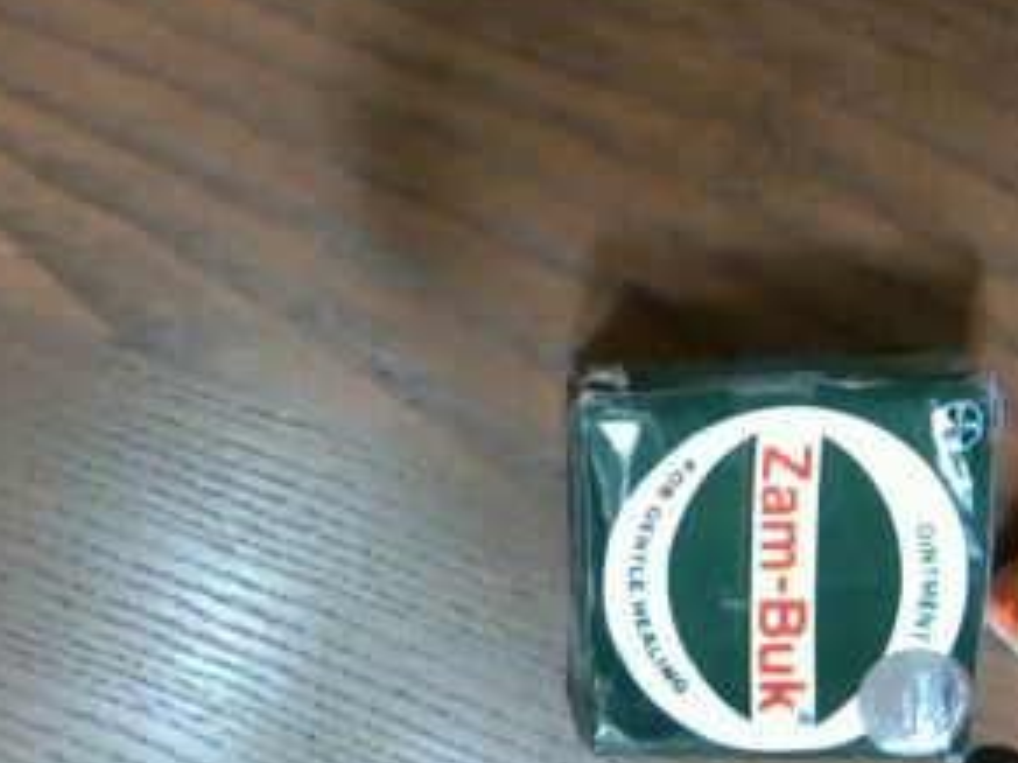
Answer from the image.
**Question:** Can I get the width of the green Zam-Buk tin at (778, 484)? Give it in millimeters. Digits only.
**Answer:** 62

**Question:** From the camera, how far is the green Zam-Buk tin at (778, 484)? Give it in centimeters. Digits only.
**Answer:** 17.2

